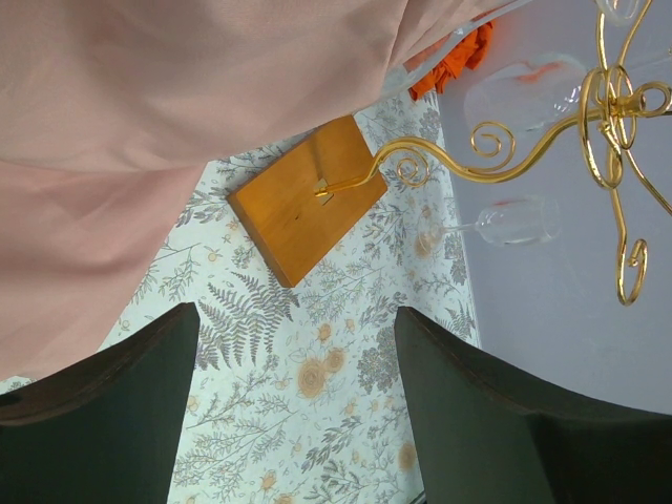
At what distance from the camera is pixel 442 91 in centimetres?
76.9

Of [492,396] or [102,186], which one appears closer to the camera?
[492,396]

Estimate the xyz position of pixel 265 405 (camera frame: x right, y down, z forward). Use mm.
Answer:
(-76, 164, 474)

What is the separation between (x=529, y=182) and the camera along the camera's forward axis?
0.755 m

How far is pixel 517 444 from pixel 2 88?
0.699 ft

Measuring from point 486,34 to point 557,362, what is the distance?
55.1 centimetres

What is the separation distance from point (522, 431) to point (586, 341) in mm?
784

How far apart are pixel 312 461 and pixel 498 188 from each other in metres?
0.539

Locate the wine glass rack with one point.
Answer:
(303,205)

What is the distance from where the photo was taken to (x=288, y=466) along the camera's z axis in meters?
0.489

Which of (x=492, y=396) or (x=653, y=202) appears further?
(x=653, y=202)

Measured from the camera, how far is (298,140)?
1.726 ft

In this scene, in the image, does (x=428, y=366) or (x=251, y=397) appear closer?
(x=428, y=366)

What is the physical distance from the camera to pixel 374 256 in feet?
2.019

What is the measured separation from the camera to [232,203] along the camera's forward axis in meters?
0.455

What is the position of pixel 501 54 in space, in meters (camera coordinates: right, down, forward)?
(0.267, -0.321, 0.751)

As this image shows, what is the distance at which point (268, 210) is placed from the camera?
0.471 meters

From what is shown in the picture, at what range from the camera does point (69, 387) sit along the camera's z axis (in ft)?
0.254
